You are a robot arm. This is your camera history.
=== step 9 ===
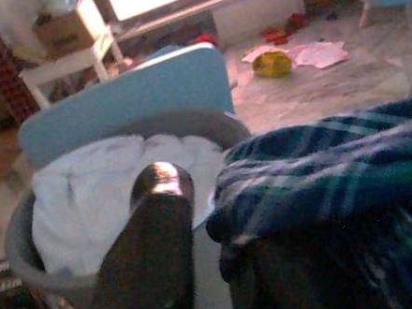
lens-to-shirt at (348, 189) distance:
2.6 in
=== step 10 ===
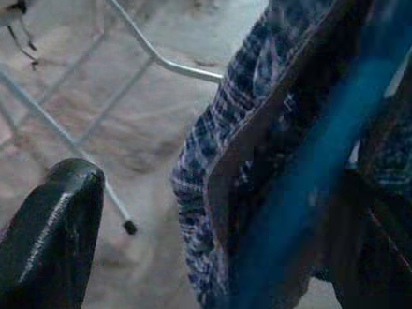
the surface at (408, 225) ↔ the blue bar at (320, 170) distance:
0.9 in
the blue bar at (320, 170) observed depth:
3.5 in
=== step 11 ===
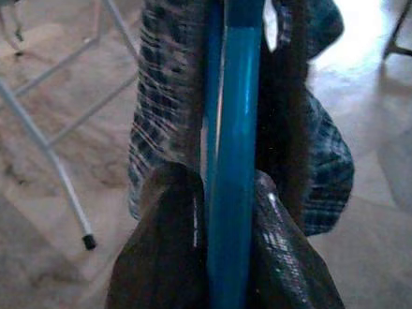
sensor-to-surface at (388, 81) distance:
44.9 in
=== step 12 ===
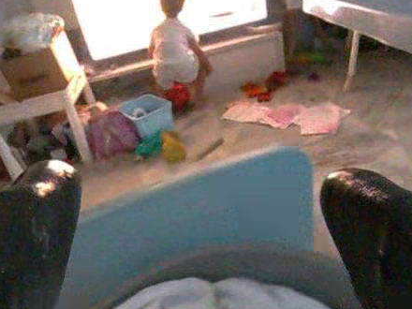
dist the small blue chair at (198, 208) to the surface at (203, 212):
0.4 in
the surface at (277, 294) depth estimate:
14.5 in
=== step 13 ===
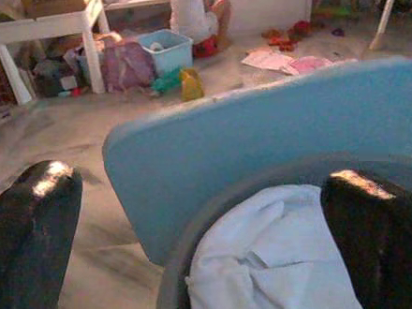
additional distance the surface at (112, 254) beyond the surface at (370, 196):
38.6 in
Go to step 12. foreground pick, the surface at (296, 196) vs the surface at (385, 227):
the surface at (385, 227)
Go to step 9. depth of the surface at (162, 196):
3.0 in
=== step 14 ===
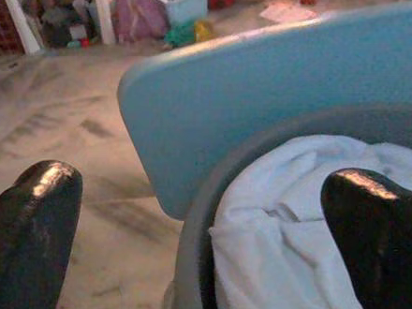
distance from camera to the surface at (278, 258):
8.9 in
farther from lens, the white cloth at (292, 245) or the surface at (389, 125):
the surface at (389, 125)
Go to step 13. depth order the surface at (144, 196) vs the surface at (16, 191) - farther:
the surface at (144, 196)
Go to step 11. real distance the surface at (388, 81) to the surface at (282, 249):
48.0 in
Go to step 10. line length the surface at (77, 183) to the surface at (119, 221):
34.6 in
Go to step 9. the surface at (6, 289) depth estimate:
39.6 in
